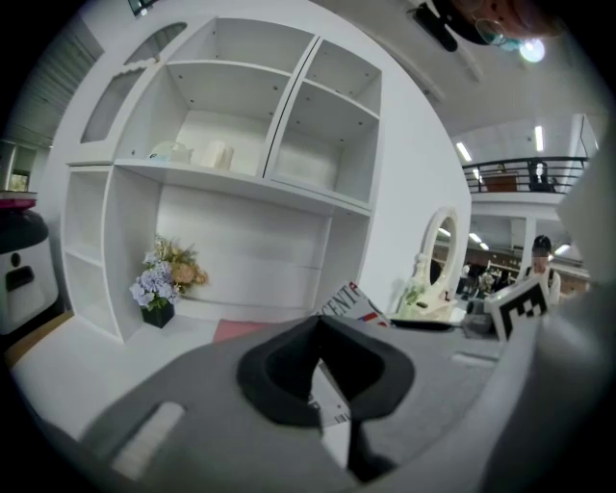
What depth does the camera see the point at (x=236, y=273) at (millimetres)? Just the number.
499
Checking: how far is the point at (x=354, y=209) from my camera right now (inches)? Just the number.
14.0
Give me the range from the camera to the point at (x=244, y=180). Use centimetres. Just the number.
26.6
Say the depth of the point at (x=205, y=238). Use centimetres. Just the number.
43.7
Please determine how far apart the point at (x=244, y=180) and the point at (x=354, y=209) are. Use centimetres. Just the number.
26.4
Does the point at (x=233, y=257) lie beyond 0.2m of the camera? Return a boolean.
true
